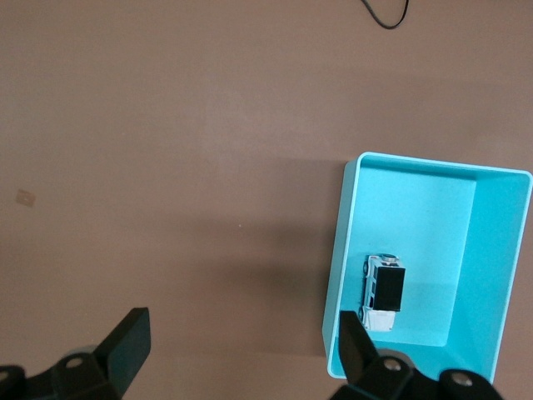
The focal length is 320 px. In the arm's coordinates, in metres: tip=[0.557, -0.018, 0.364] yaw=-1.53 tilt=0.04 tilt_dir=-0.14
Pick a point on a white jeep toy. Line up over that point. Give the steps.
White jeep toy: pixel (382, 293)
Going straight down, the gripper lands at: (258, 221)
Gap right in the image ≈ 0.190 m
Gap up in the image ≈ -0.109 m
Image right, in the arm's axes = (cos(yaw), sin(yaw)) = (cos(-1.53), sin(-1.53)) = (0.041, -0.999)
Image up, in the arm's axes = (-sin(yaw), cos(yaw)) = (0.999, 0.041)
Move = gap right × image right + gap up × image up = 0.190 × (0.041, -0.999) + (-0.109) × (0.999, 0.041) = (-0.101, -0.194) m
New position = tip + move = (0.557, -0.018) + (-0.101, -0.194) = (0.456, -0.212) m
Distance to move = √((-0.101)² + (-0.194)²) = 0.219 m
Lined up before the move (within 0.02 m)? 0.219 ≥ 0.02, so no
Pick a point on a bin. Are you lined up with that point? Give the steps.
Bin: pixel (342, 250)
Going straight down, the gripper lands at: (258, 221)
Gap right in the image ≈ 0.120 m
Gap up in the image ≈ -0.032 m
Image right, in the arm's axes = (cos(yaw), sin(yaw)) = (cos(-1.53), sin(-1.53)) = (0.041, -0.999)
Image up, in the arm's axes = (-sin(yaw), cos(yaw)) = (0.999, 0.041)
Move = gap right × image right + gap up × image up = 0.120 × (0.041, -0.999) + (-0.032) × (0.999, 0.041) = (-0.027, -0.121) m
New position = tip + move = (0.557, -0.018) + (-0.027, -0.121) = (0.530, -0.139) m
Distance to move = √((-0.027)² + (-0.121)²) = 0.124 m
Lined up (within 0.02 m)? 0.124 ≥ 0.02, so no
